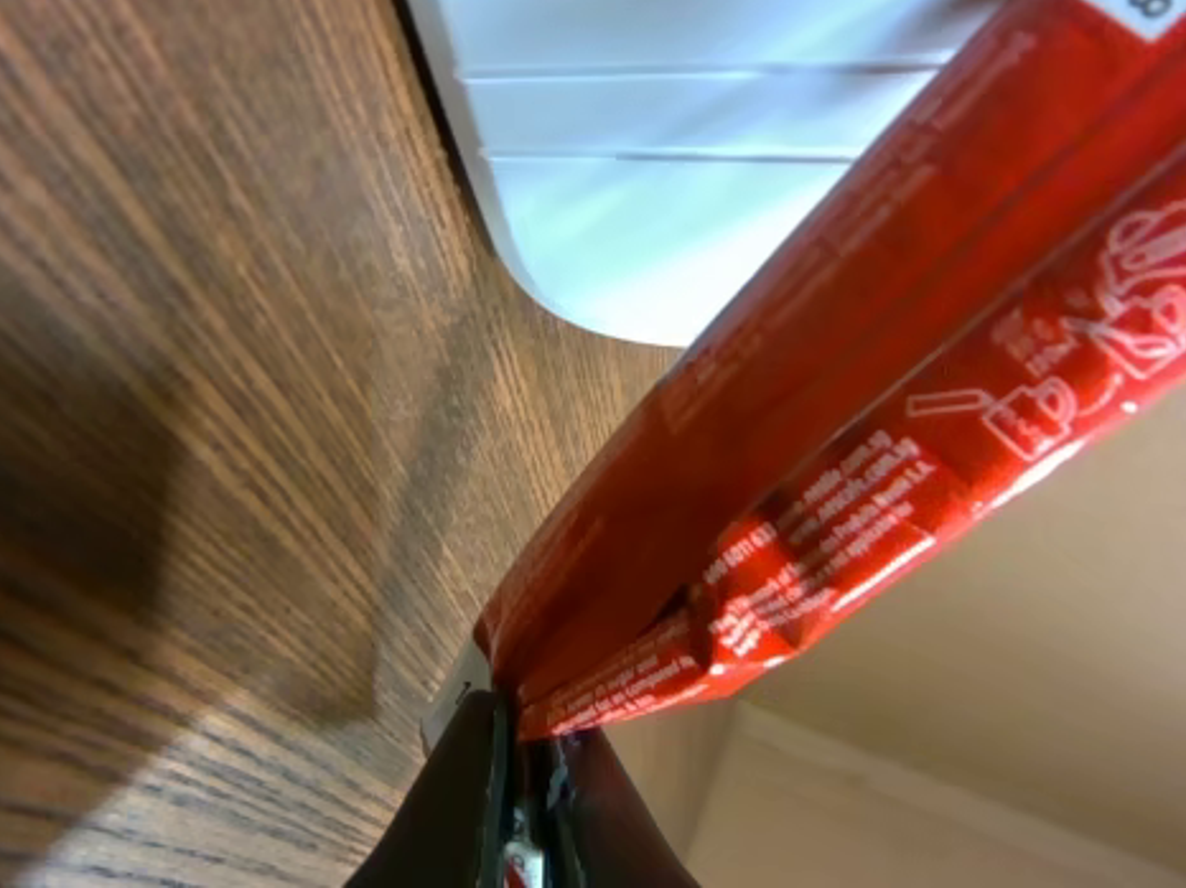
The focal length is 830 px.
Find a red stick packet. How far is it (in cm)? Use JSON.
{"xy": [1085, 215], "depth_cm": 5.4}
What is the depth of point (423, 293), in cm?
9.7
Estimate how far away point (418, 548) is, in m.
0.113
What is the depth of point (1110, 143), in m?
0.052
